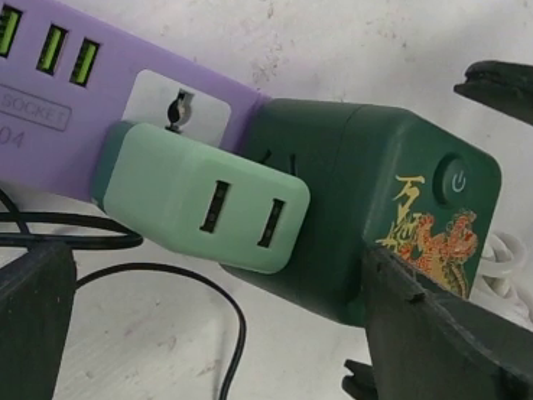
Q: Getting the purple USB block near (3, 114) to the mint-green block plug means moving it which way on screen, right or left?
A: right
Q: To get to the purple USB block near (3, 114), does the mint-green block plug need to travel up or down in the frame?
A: up
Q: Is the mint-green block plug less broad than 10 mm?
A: No
